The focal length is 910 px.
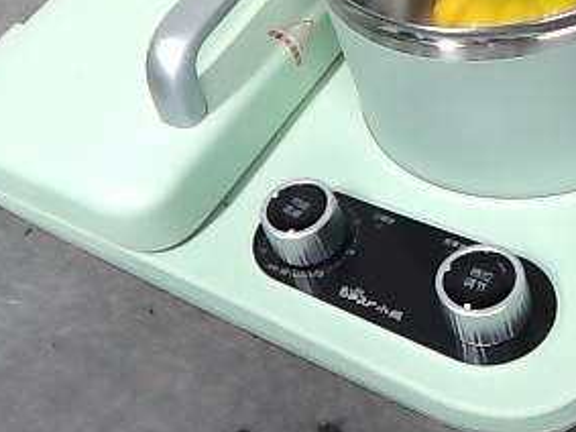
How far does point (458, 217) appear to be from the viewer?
0.379 metres

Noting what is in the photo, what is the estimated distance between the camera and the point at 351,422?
0.398 meters

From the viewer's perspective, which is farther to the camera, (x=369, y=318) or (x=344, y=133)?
(x=344, y=133)

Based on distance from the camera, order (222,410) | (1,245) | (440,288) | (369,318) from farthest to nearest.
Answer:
(1,245), (222,410), (369,318), (440,288)

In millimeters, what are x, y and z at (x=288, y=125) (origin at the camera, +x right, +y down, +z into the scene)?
(0, -44, 442)

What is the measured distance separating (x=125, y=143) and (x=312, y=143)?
8.6cm

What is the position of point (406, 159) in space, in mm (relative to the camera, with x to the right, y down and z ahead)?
(51, -24, 397)

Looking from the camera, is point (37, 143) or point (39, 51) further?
point (39, 51)

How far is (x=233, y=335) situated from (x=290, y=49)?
13.9cm

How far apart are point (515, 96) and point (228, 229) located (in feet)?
0.470

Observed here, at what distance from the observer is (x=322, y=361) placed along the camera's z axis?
1.228 feet

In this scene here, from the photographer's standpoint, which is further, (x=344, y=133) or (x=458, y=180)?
(x=344, y=133)

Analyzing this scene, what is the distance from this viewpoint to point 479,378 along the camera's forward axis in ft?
1.086

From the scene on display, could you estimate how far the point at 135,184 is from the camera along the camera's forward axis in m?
0.401

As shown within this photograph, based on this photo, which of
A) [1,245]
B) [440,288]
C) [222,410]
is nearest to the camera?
[440,288]

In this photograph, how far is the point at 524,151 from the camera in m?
0.353

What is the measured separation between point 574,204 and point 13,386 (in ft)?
0.944

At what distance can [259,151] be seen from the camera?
429mm

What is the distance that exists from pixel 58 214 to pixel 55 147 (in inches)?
1.31

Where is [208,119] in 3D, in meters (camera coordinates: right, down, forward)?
(-0.035, -0.043, 0.410)

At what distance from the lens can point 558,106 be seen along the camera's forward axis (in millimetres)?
334

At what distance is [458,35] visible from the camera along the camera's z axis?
0.319m

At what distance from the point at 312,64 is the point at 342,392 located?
15.6 cm
